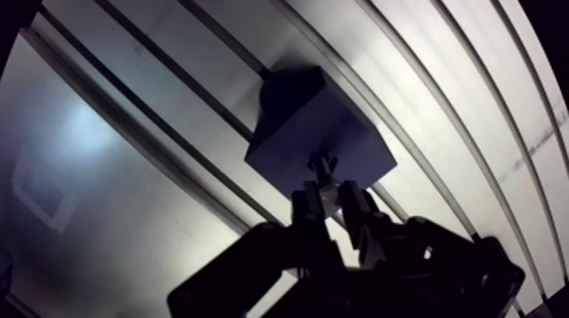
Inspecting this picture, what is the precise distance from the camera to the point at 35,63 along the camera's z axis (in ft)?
0.821

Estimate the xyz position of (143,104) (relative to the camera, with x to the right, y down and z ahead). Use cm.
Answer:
(-12.0, -5.4, 28.4)

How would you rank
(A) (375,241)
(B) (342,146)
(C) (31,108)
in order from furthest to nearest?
(C) (31,108)
(B) (342,146)
(A) (375,241)

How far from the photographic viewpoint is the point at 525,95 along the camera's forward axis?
0.241 metres

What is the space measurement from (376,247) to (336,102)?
0.344ft

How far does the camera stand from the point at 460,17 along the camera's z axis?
0.220 m

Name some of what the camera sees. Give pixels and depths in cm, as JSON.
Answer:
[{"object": "grey block", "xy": [339, 127], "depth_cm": 20.2}]

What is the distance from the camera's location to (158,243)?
0.340m

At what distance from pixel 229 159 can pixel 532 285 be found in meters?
0.485

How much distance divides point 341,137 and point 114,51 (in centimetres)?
21.1

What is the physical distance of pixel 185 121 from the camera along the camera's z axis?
0.283 meters

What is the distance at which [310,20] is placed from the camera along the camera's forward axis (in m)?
0.235

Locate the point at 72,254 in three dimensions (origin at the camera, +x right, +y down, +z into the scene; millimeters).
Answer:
(-271, 126, 368)

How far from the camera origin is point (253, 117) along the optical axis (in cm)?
27.7

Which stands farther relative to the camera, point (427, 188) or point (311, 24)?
point (427, 188)

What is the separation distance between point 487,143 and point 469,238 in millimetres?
120

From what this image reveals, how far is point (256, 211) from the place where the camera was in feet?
1.061

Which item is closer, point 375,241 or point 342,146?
point 375,241
